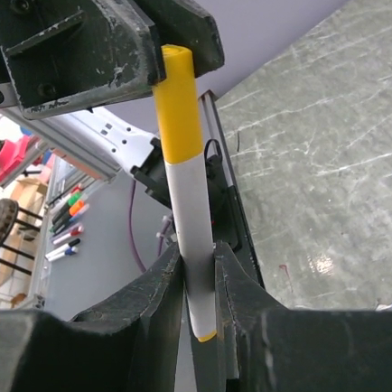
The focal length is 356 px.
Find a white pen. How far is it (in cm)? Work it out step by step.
Location: (187, 202)
Opposite edges: (170, 195), (206, 190)
Span in pixels = √((206 − 170)² + (195 − 190)²) = 36 px
Actual span ≈ 1.2 cm
Depth = focal length × actual span / span in pixels = 356 × 1.2 / 36 = 11.9 cm
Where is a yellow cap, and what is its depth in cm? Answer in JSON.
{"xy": [176, 108], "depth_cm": 9.6}
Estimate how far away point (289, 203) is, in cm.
49.1
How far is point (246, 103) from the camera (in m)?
0.660
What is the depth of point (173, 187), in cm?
11.3
